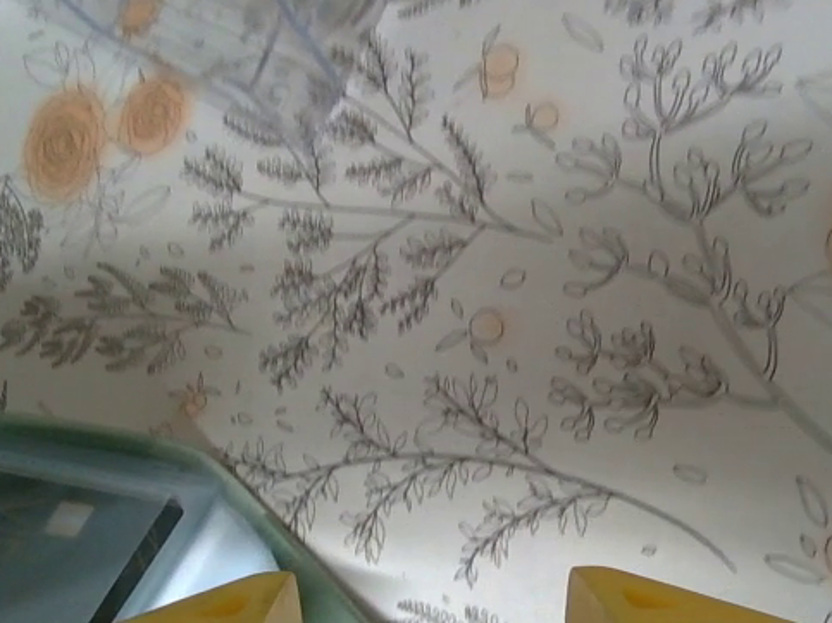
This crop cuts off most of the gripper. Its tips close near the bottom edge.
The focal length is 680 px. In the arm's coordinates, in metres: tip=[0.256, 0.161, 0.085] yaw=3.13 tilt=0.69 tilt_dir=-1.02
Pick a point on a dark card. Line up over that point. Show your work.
Dark card: pixel (28, 565)
Spot straight below the gripper: (557, 528)
Offset right in the image: about -0.127 m
Offset up in the image: about -0.008 m
Image right, in the arm's axes = (cos(yaw), sin(yaw)) = (cos(3.13), sin(3.13)) = (-1.000, 0.012)
Image up, in the arm's axes = (-sin(yaw), cos(yaw)) = (-0.012, -1.000)
Move = offset right * image right + offset up * image up = -0.127 * (-1.000, 0.012) + (-0.008) * (-0.012, -1.000) = (0.127, 0.006) m
Target = tip + move = (0.256, 0.161) + (0.127, 0.006) = (0.383, 0.167) m
Distance to move = sqrt(0.127^2 + 0.006^2) = 0.127 m
Lined up already (within 0.02 m)? 0.127 >= 0.02, so no
